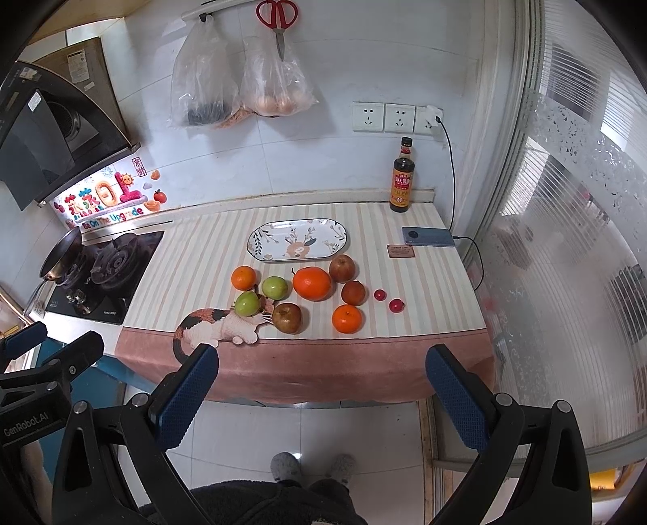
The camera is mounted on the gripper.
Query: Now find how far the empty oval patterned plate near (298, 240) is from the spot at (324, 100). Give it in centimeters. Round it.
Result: 40 cm
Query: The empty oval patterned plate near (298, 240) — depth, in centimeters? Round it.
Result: 69 cm
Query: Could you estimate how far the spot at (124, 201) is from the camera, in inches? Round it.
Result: 29 in
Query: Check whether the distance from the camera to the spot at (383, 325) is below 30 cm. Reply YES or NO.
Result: NO
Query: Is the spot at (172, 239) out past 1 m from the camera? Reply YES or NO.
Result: NO
